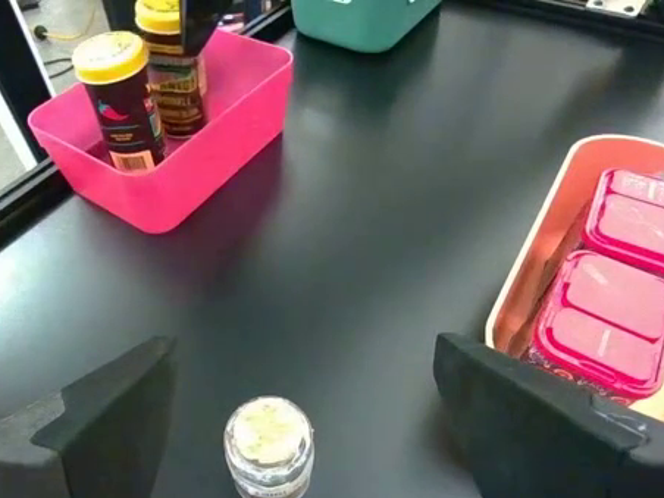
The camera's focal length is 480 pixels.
How far back from the lens is the lid located at 109,58?
roughly 12.2 inches
Looking at the lid located at 109,58, how wide is it?
roughly 1.8 inches
